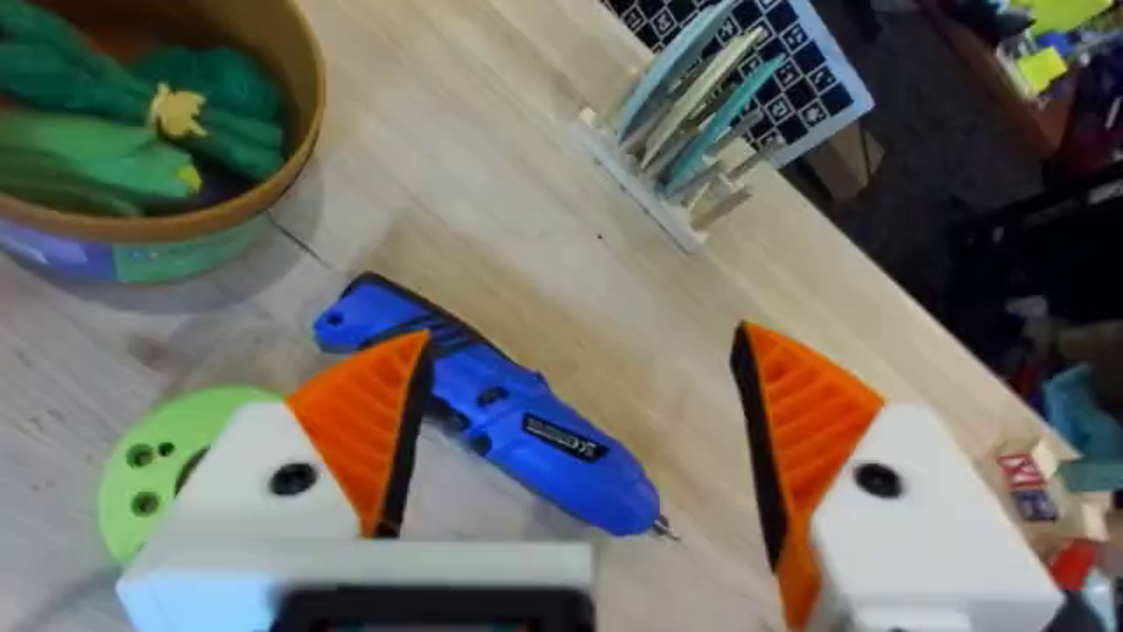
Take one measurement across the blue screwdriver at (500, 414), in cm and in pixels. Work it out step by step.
Actual size ≈ 5.0 cm
Edges: (475, 451), (531, 370)
Apparent size = sqrt((531 - 475)^2 + (451 - 370)^2) = 98 px
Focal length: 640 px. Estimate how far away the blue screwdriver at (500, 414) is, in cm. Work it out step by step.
Depth = focal length * actual size / apparent size = 640 * 5.0 / 98 = 32.7 cm
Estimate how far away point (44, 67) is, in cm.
21.9
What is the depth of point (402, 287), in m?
0.328
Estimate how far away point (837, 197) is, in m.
2.023
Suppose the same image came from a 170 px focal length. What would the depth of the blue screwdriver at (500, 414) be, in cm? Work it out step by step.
Depth = focal length * actual size / apparent size = 170 * 5.0 / 98 = 8.7 cm
